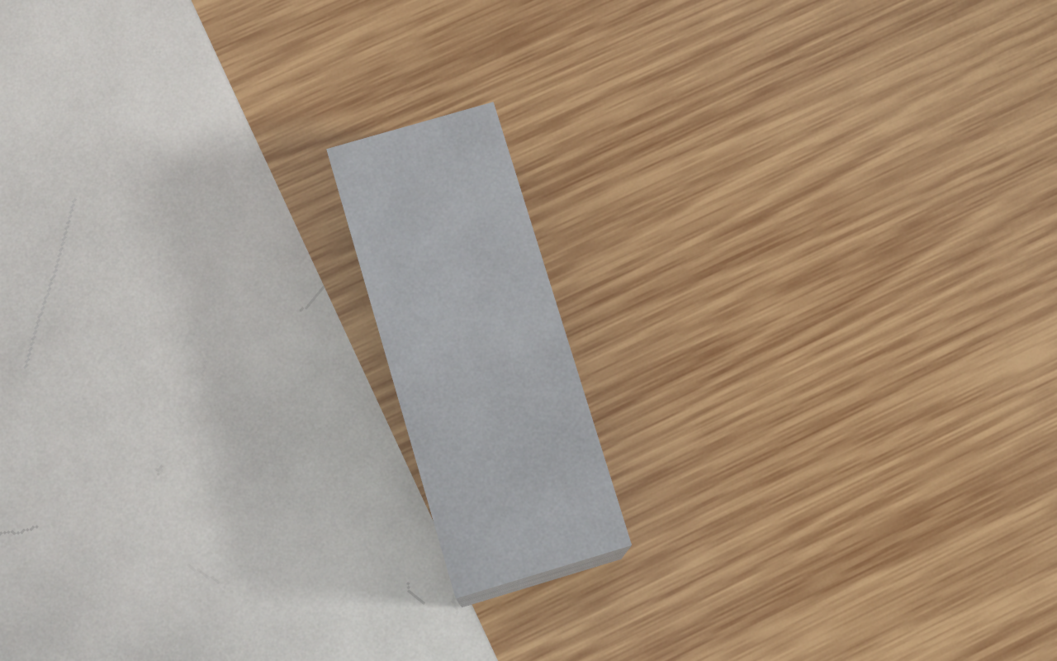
Estimate the distance that separates the block @ (478, 355) and the spot at pixel (588, 506). -> 4.0 centimetres.
Estimate the distance that separates the spot at pixel (375, 180) and the spot at pixel (559, 423). -> 6.7 centimetres.
Estimate the distance that separates the spot at pixel (476, 311) and the spot at pixel (230, 209). -> 7.9 centimetres.
